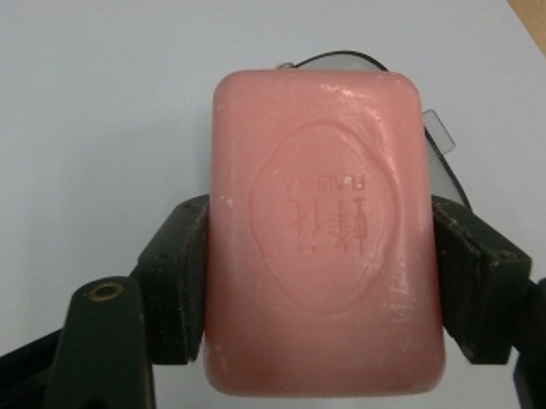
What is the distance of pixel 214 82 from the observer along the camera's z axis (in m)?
0.23

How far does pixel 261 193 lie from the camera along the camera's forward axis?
0.246ft

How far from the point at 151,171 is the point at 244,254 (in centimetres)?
14.7

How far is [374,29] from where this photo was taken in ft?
0.85

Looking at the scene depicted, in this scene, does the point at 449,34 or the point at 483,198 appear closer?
the point at 483,198

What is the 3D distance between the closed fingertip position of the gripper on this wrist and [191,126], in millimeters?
131

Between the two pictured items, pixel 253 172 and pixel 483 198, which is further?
pixel 483 198

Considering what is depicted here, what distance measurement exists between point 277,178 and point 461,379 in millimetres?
156

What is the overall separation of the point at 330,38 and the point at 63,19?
0.576 feet

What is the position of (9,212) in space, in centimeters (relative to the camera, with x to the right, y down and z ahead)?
(-13.3, 0.4, 19.0)

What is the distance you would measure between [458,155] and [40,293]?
0.24 m

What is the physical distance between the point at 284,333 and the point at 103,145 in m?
0.18

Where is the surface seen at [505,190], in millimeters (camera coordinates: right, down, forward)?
(137, -9, 212)

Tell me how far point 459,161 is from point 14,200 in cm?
24.7

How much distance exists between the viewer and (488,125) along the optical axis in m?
0.23

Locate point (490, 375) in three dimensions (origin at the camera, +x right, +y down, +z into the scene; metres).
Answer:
(0.104, 0.082, 0.171)

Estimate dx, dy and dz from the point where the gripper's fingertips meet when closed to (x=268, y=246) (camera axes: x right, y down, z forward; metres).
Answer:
(-0.014, 0.002, -0.039)

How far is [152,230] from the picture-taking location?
7.50 inches

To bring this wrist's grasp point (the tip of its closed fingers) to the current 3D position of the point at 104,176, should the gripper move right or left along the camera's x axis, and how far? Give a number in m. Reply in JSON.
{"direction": "left", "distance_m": 0.102}

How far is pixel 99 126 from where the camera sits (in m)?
0.21

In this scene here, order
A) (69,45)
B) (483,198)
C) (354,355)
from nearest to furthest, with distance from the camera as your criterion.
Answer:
(354,355)
(483,198)
(69,45)

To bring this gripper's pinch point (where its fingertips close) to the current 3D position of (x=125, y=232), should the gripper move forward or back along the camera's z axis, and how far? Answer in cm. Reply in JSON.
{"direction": "forward", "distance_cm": 7.7}

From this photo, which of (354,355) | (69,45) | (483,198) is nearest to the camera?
(354,355)

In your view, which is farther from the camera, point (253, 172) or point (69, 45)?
point (69, 45)

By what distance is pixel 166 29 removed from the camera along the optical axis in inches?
9.71

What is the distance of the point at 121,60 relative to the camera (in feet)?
0.77

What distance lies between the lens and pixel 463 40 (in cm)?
25.9
